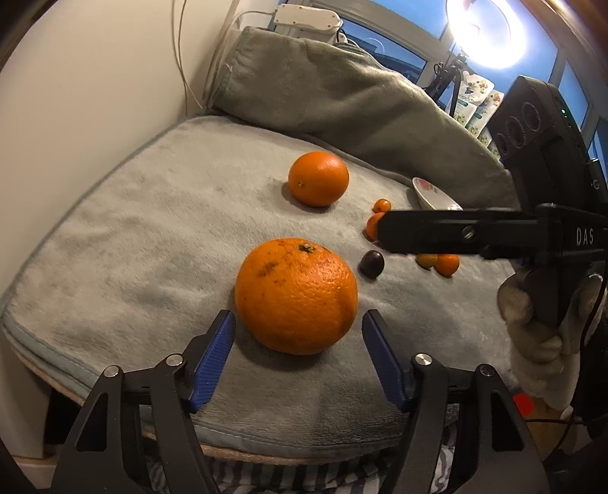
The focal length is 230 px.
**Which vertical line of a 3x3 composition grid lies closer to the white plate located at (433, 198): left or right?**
right

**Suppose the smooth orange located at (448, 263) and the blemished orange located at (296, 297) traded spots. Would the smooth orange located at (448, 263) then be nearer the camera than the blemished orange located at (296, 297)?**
yes

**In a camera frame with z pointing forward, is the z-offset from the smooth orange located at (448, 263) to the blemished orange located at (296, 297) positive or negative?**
negative

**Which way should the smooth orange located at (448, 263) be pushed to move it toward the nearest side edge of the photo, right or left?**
right

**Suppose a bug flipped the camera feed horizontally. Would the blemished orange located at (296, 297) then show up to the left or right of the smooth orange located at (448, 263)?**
right

